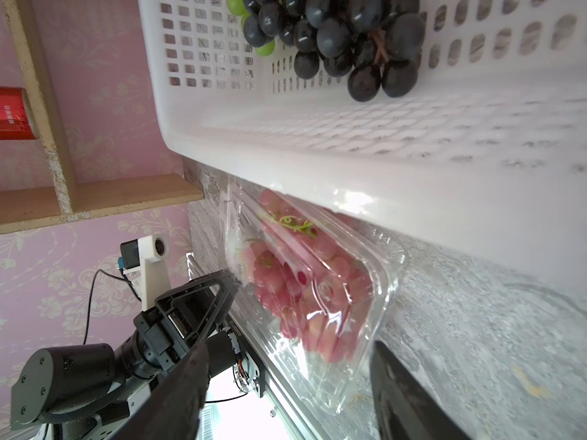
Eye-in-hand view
Q: I need to know: is point (x=68, y=239) over 1.1 meters from the camera?
A: No.
Q: Give an estimate of the distance between point (x=518, y=295) and point (x=219, y=365). I need it in metres. Just the number.
A: 0.451
Q: How far off is point (x=518, y=295) from whoever took this picture, in metres? Just the number.
A: 0.132
Q: Give me the direct distance from point (x=68, y=239) to point (x=240, y=62). I need it in metres. Just the number.
A: 0.565
Q: how much deeper in the frame is point (x=219, y=365) than point (x=44, y=358)
I need it in metres. Just the number.
A: 0.214
